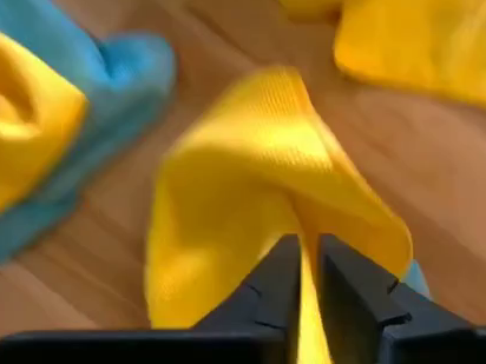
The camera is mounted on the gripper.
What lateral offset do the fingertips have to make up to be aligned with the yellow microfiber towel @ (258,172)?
Left 0.019 metres
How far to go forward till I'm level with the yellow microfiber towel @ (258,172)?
Roughly 0.073 metres
